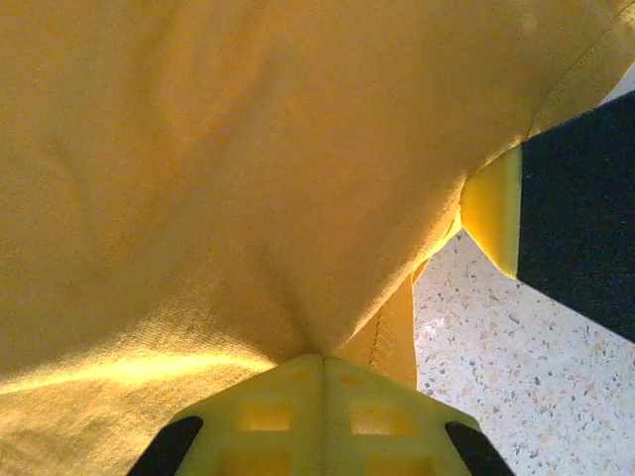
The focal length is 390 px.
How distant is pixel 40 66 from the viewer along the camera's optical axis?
12.8cm

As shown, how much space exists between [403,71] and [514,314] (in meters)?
0.114

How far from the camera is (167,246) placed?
0.127 m

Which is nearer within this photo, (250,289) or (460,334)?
(250,289)

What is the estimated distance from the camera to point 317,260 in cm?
13.4

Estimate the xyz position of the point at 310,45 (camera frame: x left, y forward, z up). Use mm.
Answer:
(3, 147, 73)

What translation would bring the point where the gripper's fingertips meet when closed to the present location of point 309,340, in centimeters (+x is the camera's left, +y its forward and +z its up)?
(0.4, 3.1, 0.1)

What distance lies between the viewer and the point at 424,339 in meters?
0.158

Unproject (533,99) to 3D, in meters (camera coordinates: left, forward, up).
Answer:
(-0.088, 0.156, 0.056)

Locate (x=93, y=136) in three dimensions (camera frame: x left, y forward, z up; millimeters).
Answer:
(76, 130, 34)

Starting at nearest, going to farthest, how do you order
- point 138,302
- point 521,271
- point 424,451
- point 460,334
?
point 424,451
point 521,271
point 138,302
point 460,334

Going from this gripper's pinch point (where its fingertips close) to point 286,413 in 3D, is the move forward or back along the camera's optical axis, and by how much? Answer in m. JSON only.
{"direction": "back", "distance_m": 0.023}

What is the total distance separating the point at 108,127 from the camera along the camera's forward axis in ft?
0.431

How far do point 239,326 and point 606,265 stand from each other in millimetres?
100

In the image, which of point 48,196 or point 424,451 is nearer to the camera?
point 424,451

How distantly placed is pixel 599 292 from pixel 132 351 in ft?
0.409

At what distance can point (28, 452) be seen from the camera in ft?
0.398

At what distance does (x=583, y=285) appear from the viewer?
0.288 ft

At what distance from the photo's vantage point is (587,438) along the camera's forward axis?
0.172m

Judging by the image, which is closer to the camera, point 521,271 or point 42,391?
point 521,271

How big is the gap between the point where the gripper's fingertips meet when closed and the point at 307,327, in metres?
0.033

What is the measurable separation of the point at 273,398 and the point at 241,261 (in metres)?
0.065

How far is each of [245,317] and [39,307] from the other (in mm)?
64

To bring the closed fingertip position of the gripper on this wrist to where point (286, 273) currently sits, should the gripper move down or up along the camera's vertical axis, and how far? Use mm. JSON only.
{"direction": "up", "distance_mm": 22}

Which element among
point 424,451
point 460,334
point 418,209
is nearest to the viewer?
point 424,451

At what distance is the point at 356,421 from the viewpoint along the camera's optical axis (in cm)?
7.1
